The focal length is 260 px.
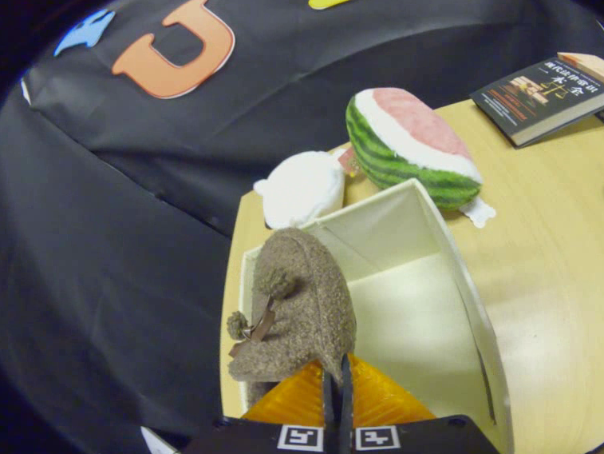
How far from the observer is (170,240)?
76.9 cm

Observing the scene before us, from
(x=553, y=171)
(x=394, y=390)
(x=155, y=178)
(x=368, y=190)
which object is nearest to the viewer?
(x=394, y=390)

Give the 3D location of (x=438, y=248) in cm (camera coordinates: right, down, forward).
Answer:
(15.9, 2.8, 27.1)

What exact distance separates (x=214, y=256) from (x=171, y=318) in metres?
0.296

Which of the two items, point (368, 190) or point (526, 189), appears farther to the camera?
point (368, 190)

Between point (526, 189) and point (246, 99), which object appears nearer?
point (526, 189)

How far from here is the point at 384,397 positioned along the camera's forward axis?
0.080 m

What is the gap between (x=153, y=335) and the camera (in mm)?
625

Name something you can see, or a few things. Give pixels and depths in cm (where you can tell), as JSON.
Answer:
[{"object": "watermelon cushion", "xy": [412, 149], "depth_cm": 26.3}, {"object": "open box", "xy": [420, 313], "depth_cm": 24.8}, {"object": "table", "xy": [571, 288]}]

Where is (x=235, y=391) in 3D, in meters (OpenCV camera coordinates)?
(-0.134, 0.321, 0.351)

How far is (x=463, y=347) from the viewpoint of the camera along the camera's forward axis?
19.6cm

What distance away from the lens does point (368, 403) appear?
78mm

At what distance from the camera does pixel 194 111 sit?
567 millimetres

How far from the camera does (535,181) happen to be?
247 mm

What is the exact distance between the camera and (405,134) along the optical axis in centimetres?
27.1

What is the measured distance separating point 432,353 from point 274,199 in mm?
332

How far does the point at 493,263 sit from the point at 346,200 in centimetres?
27.3

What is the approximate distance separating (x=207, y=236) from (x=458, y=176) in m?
0.818
